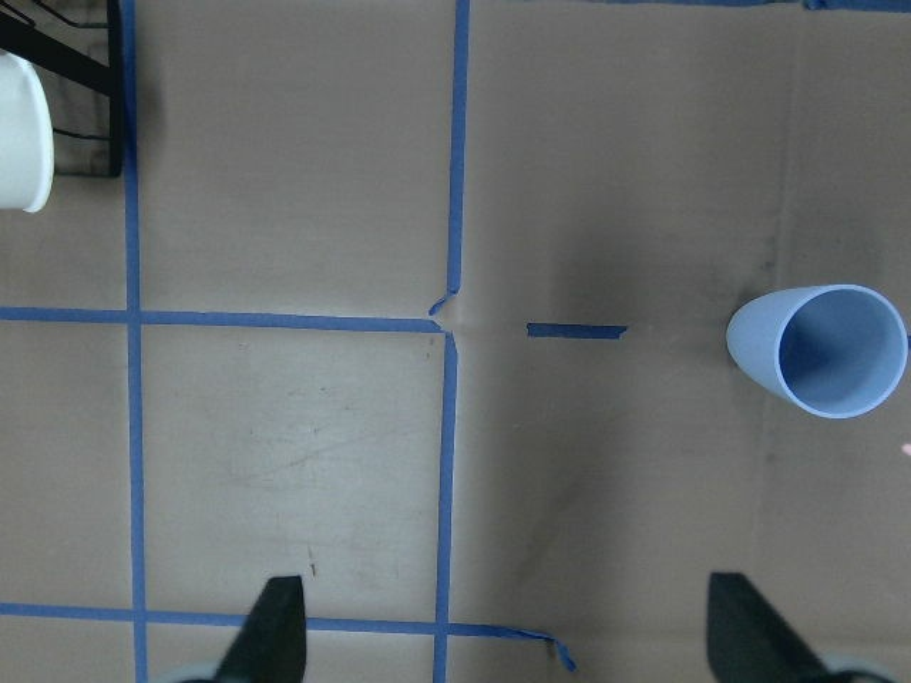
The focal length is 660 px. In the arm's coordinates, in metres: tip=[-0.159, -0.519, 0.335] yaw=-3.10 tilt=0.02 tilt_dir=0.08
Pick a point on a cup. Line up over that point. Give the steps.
Cup: pixel (827, 347)
Spot straight below the gripper: (485, 372)
Offset right in the picture ≈ 0.235 m
Offset up in the picture ≈ 0.022 m
Picture right, in the arm's axes = (cos(yaw), sin(yaw)) = (cos(-3.10), sin(-3.10)) = (-0.999, -0.042)
Picture up, in the arm's axes = (-sin(yaw), cos(yaw)) = (0.042, -0.999)
Move = offset right × picture right + offset up × picture up = 0.235 × (-0.999, -0.042) + 0.022 × (0.042, -0.999) = (-0.234, -0.032) m
Goal = tip + move = (-0.159, -0.519) + (-0.234, -0.032) = (-0.393, -0.551) m
Distance to move = √((-0.234)² + (-0.032)²) = 0.236 m
Lined up already (within 0.02 m)? 0.236 ≥ 0.02, so no
